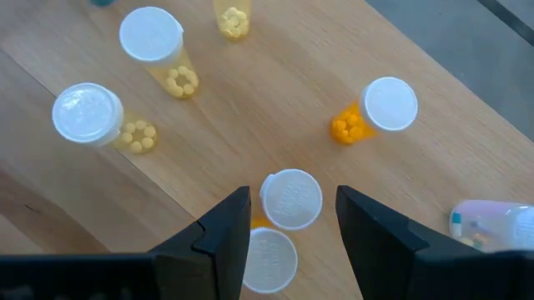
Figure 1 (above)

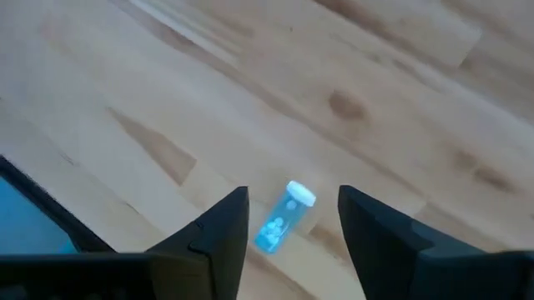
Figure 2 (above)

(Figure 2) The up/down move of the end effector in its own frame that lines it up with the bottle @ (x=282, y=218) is 3.5 inches down.
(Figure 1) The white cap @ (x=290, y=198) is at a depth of 4.5 inches.
